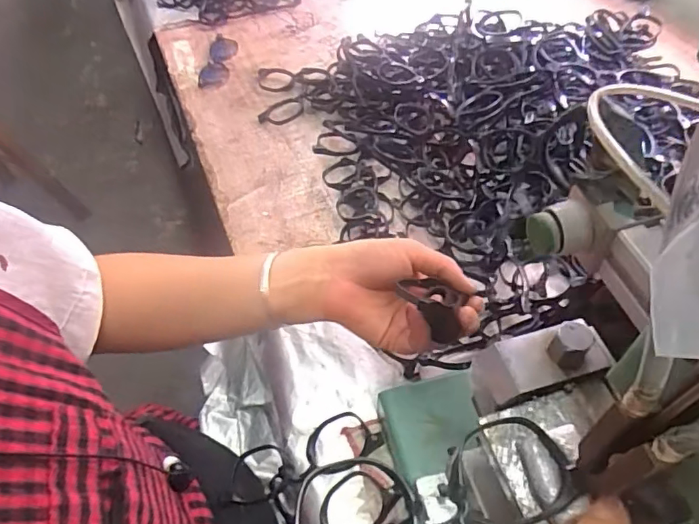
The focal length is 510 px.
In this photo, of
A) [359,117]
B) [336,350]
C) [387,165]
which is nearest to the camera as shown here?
[336,350]

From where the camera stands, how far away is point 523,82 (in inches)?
26.20

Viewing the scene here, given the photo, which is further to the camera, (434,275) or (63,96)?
(63,96)

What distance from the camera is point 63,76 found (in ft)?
7.57

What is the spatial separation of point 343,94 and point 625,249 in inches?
23.57

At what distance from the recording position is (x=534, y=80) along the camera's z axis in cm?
66.2

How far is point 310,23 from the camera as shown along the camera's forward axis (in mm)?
936

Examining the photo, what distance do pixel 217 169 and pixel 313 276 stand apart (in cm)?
35.7

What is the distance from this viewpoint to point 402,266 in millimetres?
400

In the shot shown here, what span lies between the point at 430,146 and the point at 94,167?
161.5 centimetres

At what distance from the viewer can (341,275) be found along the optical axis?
402mm

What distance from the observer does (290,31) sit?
921mm

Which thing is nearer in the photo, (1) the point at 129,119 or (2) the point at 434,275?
(2) the point at 434,275

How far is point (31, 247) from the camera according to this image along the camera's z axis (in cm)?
33.5

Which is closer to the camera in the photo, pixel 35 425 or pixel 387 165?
pixel 35 425

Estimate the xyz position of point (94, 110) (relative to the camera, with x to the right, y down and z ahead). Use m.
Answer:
(-1.023, -0.607, 2.048)

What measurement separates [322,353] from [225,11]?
730mm

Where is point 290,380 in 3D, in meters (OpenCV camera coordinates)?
(-0.055, 0.112, 0.482)

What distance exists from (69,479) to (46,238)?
0.532ft

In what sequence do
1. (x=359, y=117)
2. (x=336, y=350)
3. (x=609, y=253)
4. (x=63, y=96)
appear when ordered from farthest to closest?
(x=63, y=96) → (x=359, y=117) → (x=336, y=350) → (x=609, y=253)

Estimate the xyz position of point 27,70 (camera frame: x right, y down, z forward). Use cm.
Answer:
(-145.5, -86.7, 231.2)

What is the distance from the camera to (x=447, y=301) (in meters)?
0.37

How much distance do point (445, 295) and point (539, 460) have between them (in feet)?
0.47
